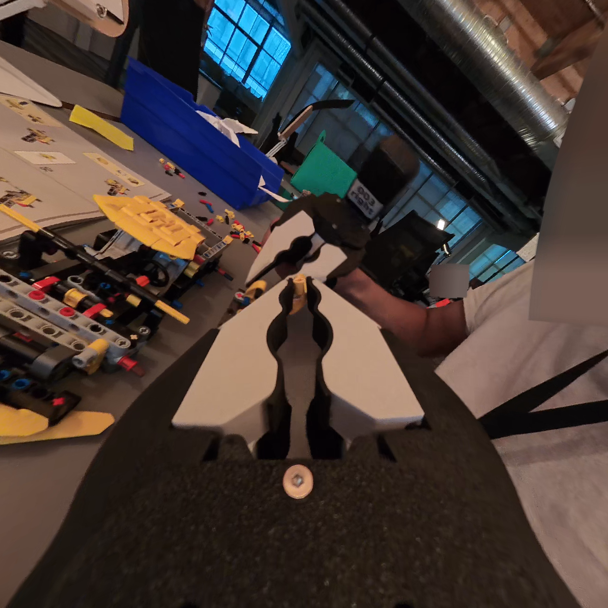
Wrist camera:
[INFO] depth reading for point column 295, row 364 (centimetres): 28.0
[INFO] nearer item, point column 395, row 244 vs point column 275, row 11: point column 395, row 244
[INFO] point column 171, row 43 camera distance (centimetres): 109.4
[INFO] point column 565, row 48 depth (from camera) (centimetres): 261.1
